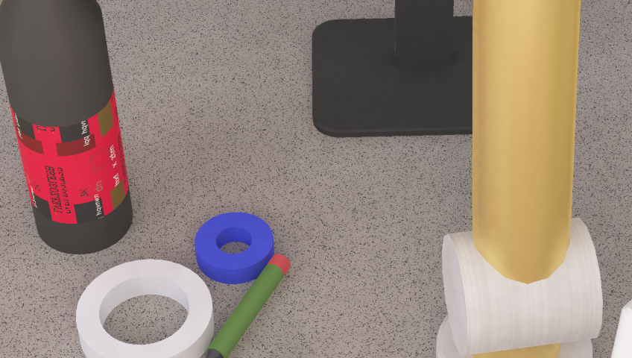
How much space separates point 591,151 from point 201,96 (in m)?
0.38

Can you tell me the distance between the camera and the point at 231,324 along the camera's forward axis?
133.2 cm

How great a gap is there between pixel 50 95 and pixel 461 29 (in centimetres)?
49.5

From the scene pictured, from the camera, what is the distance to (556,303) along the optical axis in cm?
119.4

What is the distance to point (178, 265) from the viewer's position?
1.37m

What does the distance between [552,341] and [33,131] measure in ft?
1.50

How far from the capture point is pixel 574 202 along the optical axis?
1448mm

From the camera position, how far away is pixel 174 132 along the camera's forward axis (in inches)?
60.19

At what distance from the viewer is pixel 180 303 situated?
4.507 feet

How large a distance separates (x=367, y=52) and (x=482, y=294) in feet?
1.51

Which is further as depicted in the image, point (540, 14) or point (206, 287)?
point (206, 287)

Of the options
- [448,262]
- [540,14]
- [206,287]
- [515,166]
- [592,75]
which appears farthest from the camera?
[592,75]

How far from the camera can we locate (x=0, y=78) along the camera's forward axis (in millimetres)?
1592

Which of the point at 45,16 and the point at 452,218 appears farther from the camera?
the point at 452,218

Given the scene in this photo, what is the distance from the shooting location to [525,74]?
1091 millimetres

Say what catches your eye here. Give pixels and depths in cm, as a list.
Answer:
- monitor (394,73): 156.6 cm

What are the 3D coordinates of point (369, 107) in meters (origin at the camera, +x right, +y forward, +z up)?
(0.051, 1.531, 0.069)

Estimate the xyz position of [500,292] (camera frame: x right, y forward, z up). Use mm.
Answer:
(138, 1189, -85)
